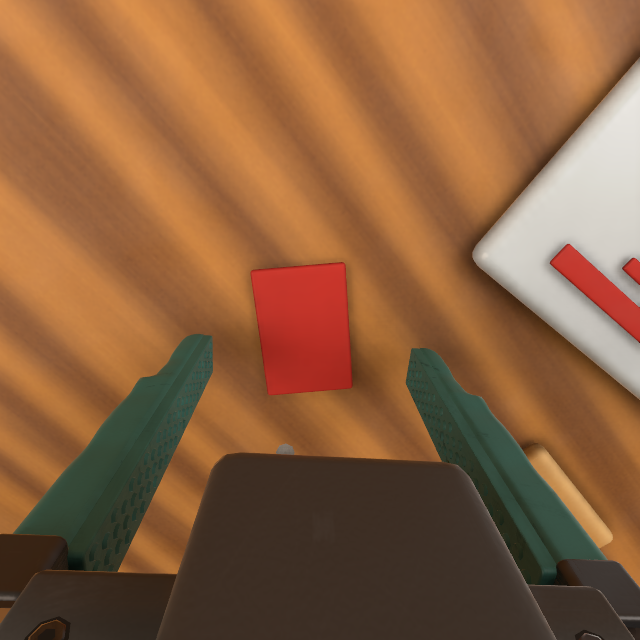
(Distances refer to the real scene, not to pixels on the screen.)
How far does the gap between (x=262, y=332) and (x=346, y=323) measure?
3.7cm

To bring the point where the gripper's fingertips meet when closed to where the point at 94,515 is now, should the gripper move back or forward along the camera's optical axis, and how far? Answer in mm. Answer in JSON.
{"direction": "back", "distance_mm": 91}

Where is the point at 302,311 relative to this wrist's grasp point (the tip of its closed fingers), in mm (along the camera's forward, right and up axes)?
(6, -4, 20)

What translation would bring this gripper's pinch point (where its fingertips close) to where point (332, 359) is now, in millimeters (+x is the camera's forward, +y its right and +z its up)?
(14, 9, -1)

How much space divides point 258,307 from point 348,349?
0.144ft

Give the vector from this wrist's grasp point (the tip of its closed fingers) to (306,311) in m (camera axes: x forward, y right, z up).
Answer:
(0.006, -0.002, 0.020)

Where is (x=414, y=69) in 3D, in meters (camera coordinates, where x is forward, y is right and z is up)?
(0.146, 0.034, 0.091)

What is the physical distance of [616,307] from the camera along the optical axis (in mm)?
164

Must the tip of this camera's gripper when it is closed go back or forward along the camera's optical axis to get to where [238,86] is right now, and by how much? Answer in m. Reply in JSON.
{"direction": "back", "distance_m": 0.022}

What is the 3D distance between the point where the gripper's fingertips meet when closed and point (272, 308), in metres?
0.028

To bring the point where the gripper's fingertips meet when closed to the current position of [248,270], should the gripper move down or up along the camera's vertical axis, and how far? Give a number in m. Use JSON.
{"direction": "up", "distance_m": 0.037}

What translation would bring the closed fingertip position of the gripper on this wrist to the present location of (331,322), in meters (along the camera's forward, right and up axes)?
(0.008, 0.008, 0.015)

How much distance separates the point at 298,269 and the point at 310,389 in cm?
5.7

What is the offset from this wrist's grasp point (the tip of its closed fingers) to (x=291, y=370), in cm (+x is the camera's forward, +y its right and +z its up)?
(1.5, -1.0, -0.6)

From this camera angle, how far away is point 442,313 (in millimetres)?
179

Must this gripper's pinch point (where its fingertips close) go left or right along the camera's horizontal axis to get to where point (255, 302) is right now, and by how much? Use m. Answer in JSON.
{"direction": "left", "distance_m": 0.024}

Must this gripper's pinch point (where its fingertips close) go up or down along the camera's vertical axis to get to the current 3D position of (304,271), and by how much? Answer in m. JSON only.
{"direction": "up", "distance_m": 0.037}

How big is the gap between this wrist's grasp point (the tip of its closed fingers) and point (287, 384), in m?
0.025

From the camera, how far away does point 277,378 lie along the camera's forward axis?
184 millimetres

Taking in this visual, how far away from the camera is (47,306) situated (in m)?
0.172
